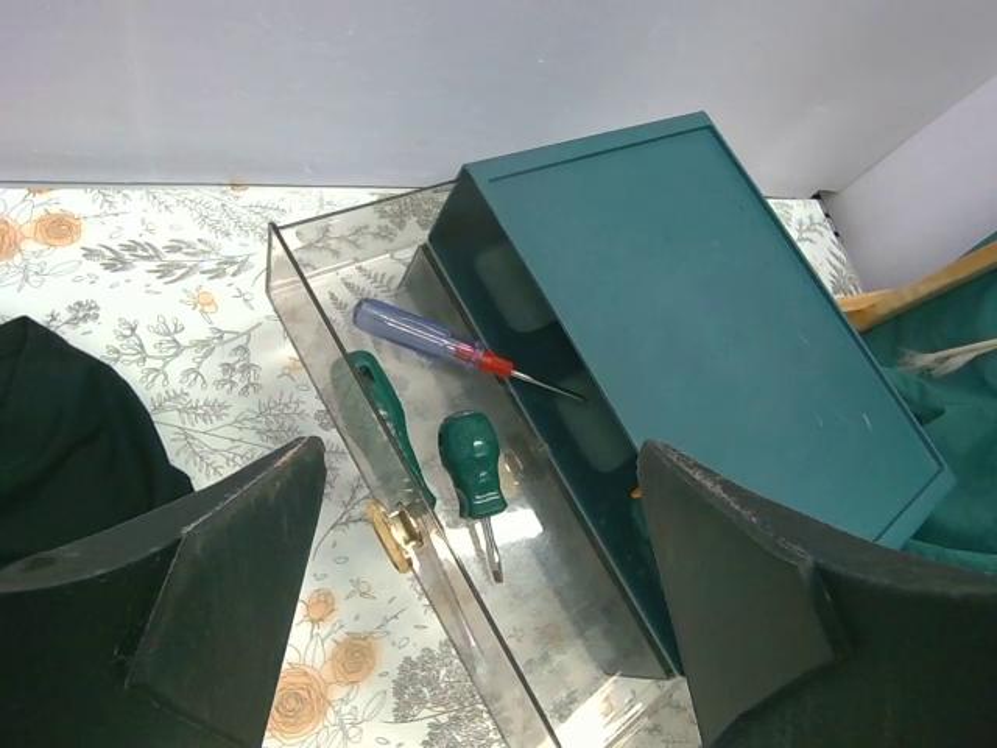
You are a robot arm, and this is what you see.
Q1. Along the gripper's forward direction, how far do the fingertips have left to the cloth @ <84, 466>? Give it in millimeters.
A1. ~98 mm

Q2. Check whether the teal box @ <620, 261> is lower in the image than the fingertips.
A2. No

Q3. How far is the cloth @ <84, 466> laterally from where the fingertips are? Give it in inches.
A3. Left: 9 in

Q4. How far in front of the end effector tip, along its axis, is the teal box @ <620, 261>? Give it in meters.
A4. ~0.22 m

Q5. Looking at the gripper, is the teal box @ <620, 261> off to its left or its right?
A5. Right

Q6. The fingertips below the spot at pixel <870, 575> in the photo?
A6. No

